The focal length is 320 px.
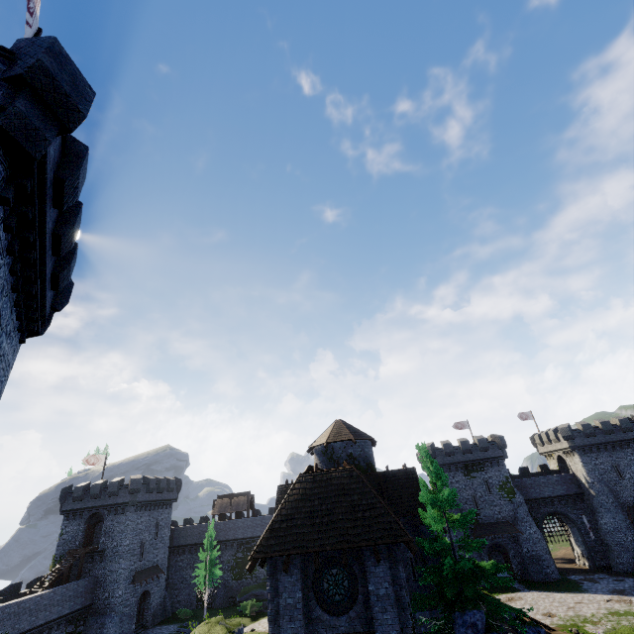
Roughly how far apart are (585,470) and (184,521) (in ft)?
210

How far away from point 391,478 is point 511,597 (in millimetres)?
23776

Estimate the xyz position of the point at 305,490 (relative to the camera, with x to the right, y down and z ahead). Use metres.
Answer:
(-0.59, 8.93, 16.28)

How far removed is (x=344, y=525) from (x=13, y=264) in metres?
15.8

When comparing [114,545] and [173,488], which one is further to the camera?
[173,488]

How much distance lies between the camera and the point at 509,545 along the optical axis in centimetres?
4203

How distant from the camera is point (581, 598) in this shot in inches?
1259

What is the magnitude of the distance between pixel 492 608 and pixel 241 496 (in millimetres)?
48988

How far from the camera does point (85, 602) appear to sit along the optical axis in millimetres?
36281

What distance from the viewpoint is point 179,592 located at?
158ft

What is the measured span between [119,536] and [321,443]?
32.8m

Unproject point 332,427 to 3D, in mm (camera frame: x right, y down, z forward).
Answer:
(1432, 10301, 29562)

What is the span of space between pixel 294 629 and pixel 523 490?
48.0 m

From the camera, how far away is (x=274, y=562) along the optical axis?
1422 centimetres

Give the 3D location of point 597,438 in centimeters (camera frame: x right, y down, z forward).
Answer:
(4039, 1745, 4559)

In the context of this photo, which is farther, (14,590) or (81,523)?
(81,523)

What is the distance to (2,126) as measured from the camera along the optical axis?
661 cm

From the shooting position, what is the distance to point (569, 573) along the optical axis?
1646 inches

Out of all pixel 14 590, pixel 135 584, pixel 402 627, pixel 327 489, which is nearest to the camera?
pixel 402 627

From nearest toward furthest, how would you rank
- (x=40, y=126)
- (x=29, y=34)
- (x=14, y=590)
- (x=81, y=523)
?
(x=40, y=126), (x=29, y=34), (x=14, y=590), (x=81, y=523)

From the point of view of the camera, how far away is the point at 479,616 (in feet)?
41.8

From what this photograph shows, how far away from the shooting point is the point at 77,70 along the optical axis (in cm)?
838

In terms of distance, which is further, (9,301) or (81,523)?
(81,523)
